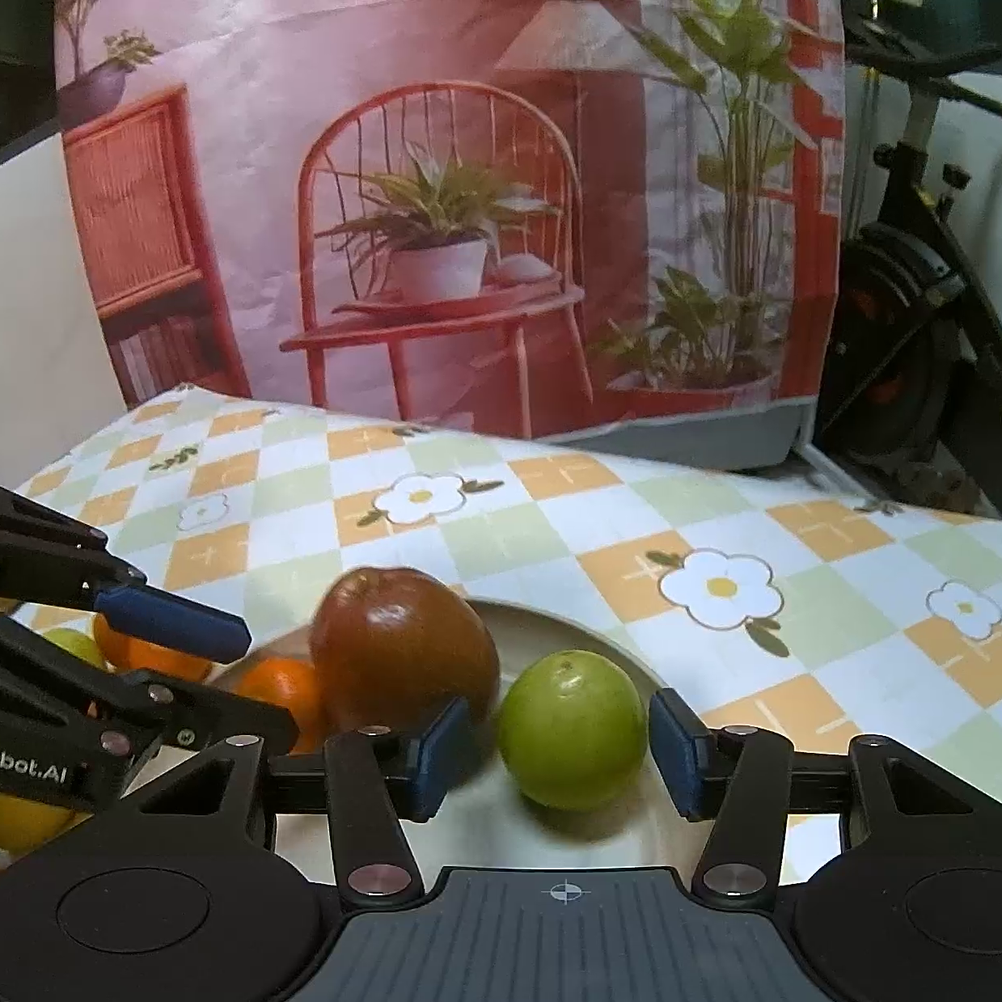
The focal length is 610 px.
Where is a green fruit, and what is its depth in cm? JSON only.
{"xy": [570, 720], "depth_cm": 15.6}
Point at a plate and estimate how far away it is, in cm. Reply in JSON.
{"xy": [485, 826], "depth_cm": 17.5}
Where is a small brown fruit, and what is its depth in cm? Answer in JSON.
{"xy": [395, 644], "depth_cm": 17.0}
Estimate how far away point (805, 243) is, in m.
0.904
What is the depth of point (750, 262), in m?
0.910
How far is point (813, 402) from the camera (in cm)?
113.4
